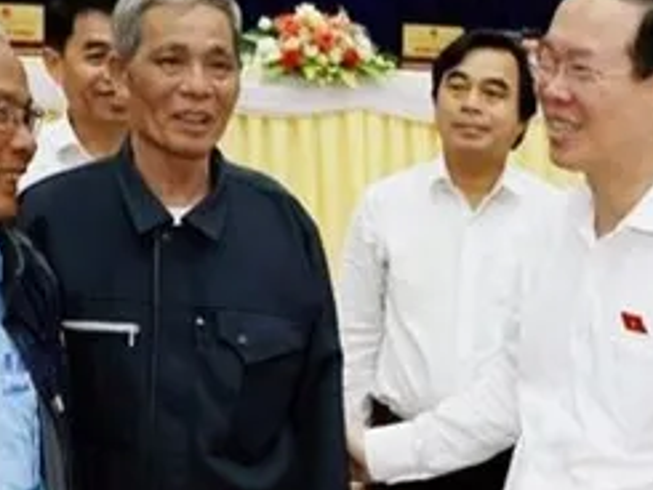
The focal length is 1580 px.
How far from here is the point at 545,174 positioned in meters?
5.54

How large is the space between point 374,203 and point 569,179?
8.47ft

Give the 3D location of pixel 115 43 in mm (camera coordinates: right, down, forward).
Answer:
(-275, -266, 2148)

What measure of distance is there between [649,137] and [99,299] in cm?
71

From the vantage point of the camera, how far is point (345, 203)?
5.21m

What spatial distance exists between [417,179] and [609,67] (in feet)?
4.55

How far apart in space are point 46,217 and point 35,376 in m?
0.33

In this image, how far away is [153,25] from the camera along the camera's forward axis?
2.10 meters

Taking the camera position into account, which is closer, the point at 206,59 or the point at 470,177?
the point at 206,59

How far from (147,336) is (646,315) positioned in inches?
24.4

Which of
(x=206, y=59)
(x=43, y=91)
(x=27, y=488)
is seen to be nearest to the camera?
(x=27, y=488)

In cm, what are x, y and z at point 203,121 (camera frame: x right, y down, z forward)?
(-16, -16, 207)

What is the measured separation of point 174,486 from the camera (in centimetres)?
198

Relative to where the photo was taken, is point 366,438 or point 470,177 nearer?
point 366,438

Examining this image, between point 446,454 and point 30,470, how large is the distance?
2.04ft

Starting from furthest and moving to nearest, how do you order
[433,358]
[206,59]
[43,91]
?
[43,91] → [433,358] → [206,59]

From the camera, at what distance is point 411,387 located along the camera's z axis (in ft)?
10.0

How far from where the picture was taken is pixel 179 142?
206 cm

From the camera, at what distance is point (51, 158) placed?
3.31 m

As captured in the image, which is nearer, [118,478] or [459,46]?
[118,478]

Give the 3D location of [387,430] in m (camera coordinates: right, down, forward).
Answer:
(0.09, 0.27, 2.29)

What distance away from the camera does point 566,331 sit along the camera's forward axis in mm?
1895

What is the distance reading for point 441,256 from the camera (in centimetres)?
312
